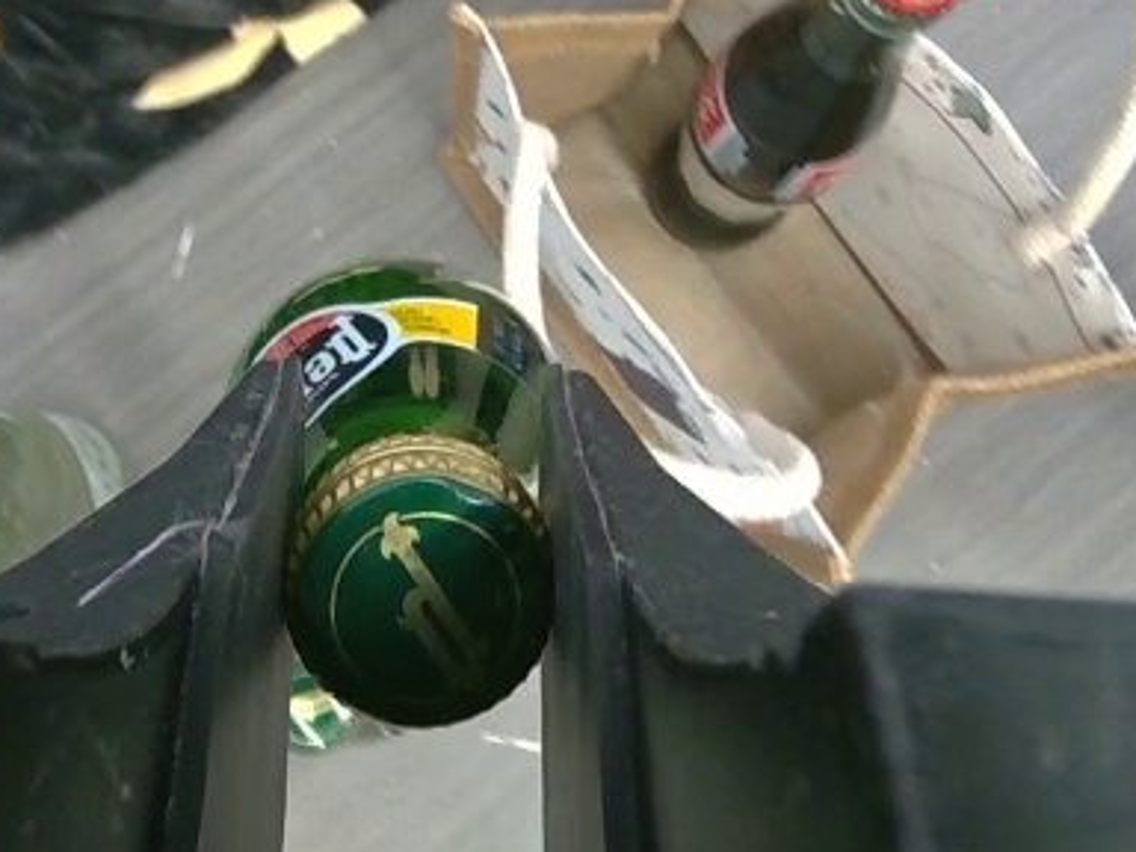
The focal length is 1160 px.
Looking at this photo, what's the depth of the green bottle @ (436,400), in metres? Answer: Around 0.131 m
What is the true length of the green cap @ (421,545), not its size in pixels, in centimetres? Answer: Around 2.7 cm
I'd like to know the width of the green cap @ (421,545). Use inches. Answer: Around 0.7 in
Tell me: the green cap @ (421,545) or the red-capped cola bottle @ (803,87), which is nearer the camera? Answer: The green cap
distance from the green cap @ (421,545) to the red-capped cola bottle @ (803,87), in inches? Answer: Around 10.8 in
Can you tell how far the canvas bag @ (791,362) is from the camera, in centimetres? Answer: Around 50.4 cm
